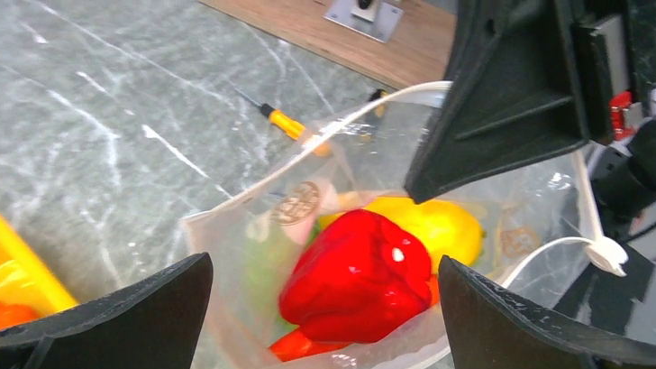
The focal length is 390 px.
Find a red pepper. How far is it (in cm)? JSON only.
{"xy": [356, 290], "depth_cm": 21.3}
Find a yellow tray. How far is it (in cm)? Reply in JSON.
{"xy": [5, 275], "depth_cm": 32.1}
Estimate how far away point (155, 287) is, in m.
0.106
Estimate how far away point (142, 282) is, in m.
0.111
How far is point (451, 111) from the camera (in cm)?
16.6
